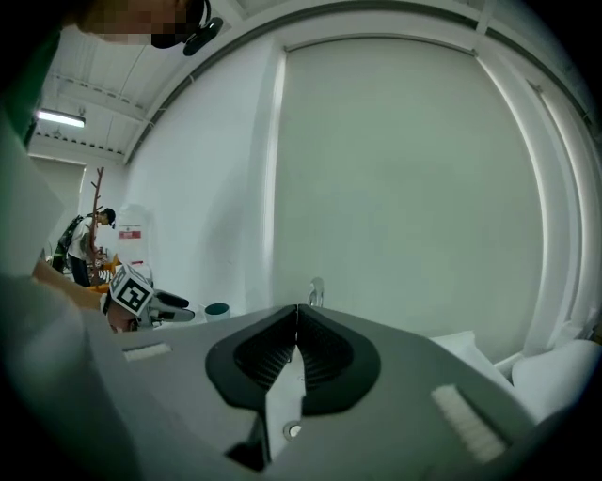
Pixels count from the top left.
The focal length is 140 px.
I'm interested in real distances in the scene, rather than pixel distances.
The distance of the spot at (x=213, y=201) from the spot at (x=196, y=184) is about 20.4 cm.
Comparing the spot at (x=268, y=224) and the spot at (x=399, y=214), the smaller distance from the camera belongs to the spot at (x=399, y=214).
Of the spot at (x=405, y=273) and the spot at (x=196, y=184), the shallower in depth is the spot at (x=405, y=273).
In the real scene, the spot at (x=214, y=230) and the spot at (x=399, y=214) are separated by 73.1 cm, point to point.
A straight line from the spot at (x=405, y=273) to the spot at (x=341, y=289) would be 23.3 cm long.
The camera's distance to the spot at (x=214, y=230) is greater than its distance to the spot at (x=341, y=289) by 8.0 cm.
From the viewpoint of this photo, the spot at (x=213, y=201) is 57.2 cm away.
